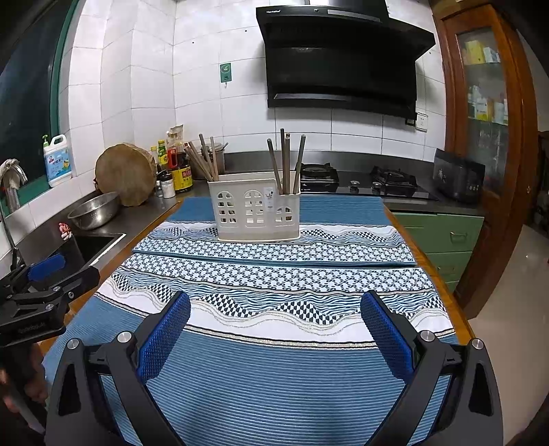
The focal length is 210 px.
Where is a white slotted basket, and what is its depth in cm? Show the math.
Position in the image: (250, 211)
Opposite edges: (214, 210), (299, 204)
Apparent span = sqrt((299 - 214)^2 + (210 - 204)^2) = 85 px
True span ≈ 18.5 cm
Depth = focal length * true span / apparent span = 210 * 18.5 / 85 = 45.7 cm
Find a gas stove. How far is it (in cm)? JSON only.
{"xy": [319, 178], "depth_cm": 95.1}
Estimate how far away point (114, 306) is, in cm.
29.8
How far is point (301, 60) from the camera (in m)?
0.851
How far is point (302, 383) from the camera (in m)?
0.201
